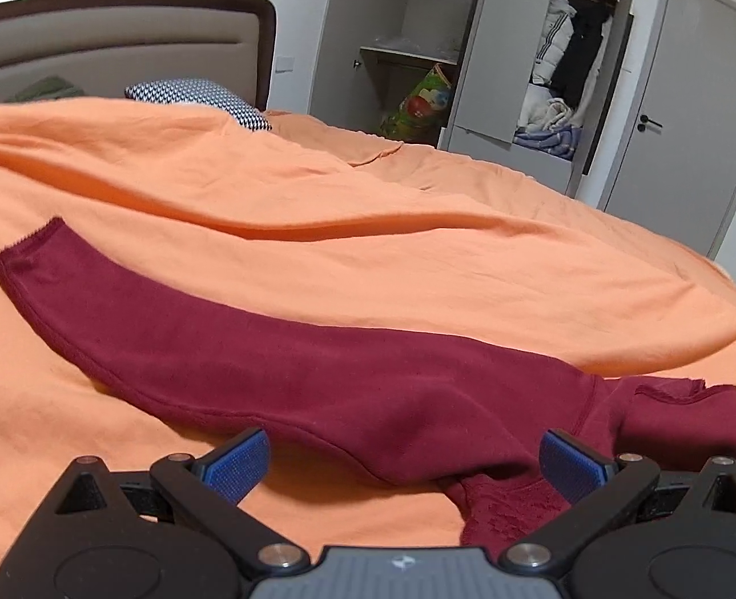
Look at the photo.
Assess if the point at (446, 276) is at a larger distance from the camera than the point at (481, 186).
[A] No [B] Yes
-> A
Distance of the point at (469, 215) from the lens?
[A] 124.4 centimetres [B] 259.3 centimetres [C] 59.7 centimetres
-> C
Is the point at (734, 185) more in the foreground than the point at (493, 226)?
[A] No [B] Yes
-> A
Guess how far the point at (161, 430) is from the lens.
[A] 59.3 centimetres [B] 22.9 centimetres [C] 95.3 centimetres [D] 36.9 centimetres
-> B
What depth would a depth sensor at the camera report for the point at (87, 401)?
[A] 3.6 centimetres [B] 6.7 centimetres [C] 12.3 centimetres [D] 22.5 centimetres
-> D
